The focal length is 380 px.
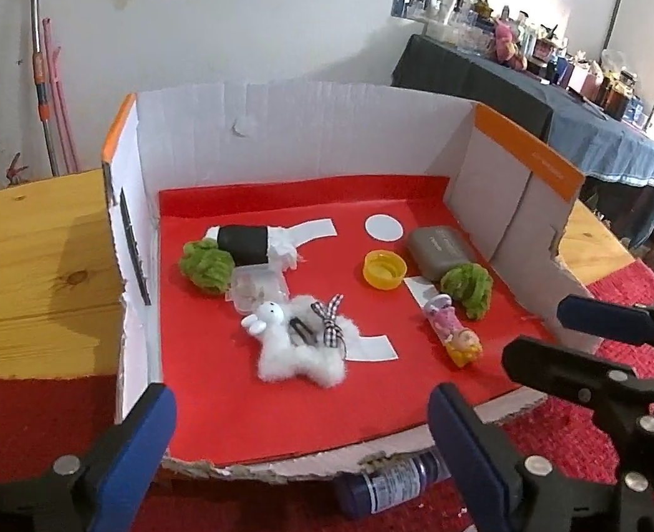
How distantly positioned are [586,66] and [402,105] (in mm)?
1529

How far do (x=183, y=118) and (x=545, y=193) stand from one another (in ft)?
0.851

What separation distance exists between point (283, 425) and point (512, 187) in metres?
0.240

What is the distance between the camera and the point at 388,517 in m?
0.151

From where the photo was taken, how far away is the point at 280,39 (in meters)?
1.053

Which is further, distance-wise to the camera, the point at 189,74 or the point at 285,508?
the point at 189,74

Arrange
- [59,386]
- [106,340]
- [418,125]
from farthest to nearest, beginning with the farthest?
1. [418,125]
2. [106,340]
3. [59,386]

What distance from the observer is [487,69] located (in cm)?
88.9

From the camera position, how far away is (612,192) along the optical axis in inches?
55.89

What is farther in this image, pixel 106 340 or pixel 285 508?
pixel 106 340

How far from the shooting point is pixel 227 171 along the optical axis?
272 millimetres

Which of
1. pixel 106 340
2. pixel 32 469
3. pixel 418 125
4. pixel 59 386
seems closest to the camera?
pixel 32 469

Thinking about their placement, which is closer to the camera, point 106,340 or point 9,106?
point 106,340

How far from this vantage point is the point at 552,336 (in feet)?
0.778

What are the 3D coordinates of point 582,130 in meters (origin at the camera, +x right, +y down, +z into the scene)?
(0.682, -0.365, 0.802)

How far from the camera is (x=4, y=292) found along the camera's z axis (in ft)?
0.685

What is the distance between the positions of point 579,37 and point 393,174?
1.755 m

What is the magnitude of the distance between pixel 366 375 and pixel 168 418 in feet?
0.416

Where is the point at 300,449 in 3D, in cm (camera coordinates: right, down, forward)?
(-1.2, 8.6, 16.5)

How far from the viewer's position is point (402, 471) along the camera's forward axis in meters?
0.146

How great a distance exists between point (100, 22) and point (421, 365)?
3.903ft

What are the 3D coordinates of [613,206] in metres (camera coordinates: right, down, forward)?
(1.377, -0.302, 1.438)

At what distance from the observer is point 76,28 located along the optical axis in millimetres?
766
